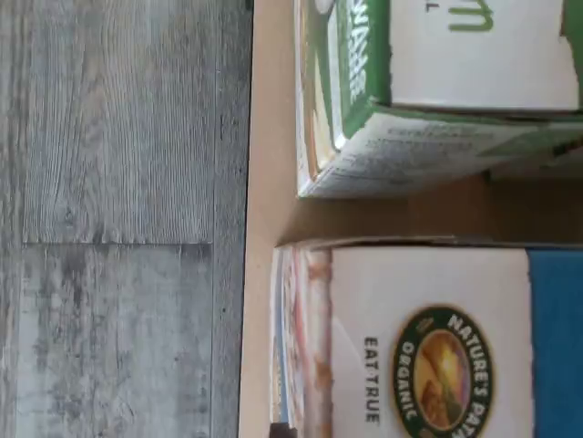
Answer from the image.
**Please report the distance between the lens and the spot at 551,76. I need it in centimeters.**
I'd say 11.8 centimeters.

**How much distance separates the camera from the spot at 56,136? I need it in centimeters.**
Close to 39.2 centimeters.

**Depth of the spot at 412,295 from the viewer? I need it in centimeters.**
Roughly 10.8 centimeters from the viewpoint.

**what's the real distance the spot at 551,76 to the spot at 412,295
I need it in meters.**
Around 0.056 meters, point to point.

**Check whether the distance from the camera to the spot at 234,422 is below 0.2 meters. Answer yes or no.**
no

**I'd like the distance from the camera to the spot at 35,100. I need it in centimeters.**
It's about 39.3 centimeters away.

